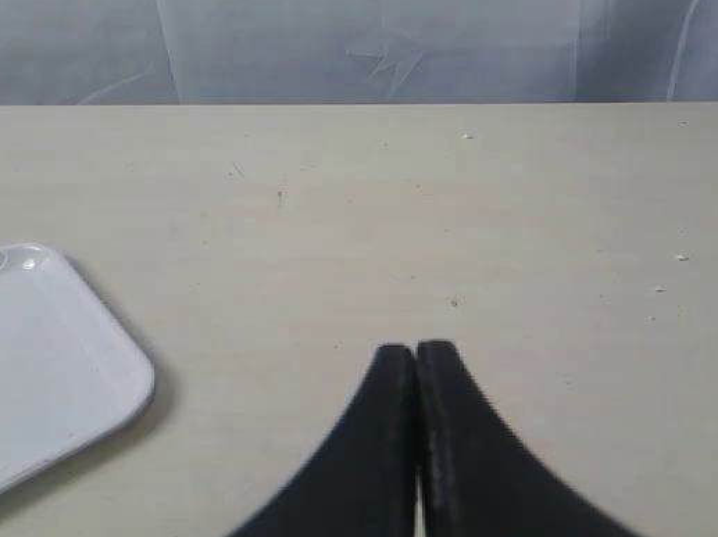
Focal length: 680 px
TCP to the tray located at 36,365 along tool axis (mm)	221
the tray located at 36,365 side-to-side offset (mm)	left: 199
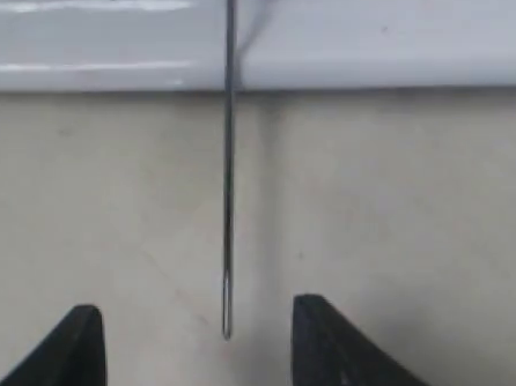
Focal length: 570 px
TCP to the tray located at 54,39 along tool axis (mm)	45
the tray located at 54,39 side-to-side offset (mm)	left: 35
